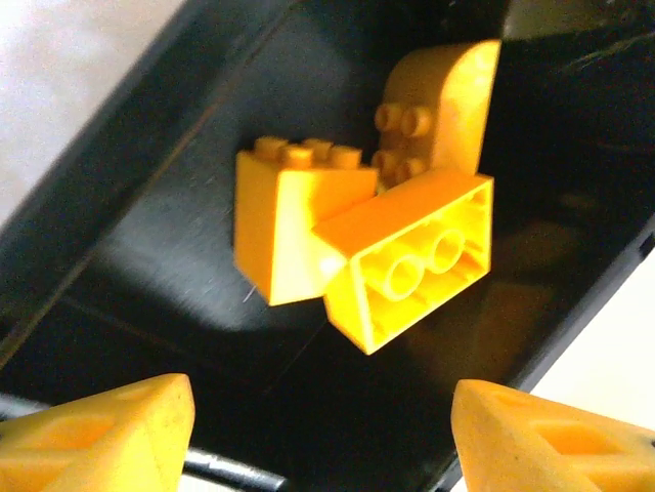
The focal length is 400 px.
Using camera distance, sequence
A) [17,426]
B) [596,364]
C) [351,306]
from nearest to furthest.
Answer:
[17,426] → [351,306] → [596,364]

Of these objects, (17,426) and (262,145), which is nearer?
(17,426)

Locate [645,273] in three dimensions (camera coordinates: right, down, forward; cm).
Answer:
(22.1, 1.6, 27.0)

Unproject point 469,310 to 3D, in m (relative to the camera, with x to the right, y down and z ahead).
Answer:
(0.049, 0.020, 0.132)

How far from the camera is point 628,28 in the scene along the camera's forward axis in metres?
0.097

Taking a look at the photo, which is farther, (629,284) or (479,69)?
(629,284)

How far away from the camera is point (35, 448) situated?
0.061m

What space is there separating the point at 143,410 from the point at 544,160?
13.2cm

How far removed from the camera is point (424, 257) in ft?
0.345

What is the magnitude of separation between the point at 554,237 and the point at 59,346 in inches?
5.79

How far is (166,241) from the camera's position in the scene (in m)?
0.131

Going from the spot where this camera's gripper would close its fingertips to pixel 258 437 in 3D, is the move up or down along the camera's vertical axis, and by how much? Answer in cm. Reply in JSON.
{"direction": "down", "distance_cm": 3.2}

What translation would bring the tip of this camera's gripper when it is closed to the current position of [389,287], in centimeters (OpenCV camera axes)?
(1.7, -2.5, 1.0)

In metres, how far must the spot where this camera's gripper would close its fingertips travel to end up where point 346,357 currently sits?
0.064

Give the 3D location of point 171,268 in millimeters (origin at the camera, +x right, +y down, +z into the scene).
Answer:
(-50, 6, 135)

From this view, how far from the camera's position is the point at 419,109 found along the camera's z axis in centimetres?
12.2

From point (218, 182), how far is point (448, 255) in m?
0.075

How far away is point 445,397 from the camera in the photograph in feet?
0.413

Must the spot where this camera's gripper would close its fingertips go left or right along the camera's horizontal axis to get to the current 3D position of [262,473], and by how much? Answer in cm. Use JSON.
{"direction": "left", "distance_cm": 2.0}

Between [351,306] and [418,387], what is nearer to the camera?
[351,306]

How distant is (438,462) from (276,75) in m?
0.128

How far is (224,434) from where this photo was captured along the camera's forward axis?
0.131m

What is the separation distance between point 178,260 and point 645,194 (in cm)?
14.0

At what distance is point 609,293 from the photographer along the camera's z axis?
0.364 ft

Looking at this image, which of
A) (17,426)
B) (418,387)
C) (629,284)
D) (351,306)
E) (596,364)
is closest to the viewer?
(17,426)

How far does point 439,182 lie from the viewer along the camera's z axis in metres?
0.116

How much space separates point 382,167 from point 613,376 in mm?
298
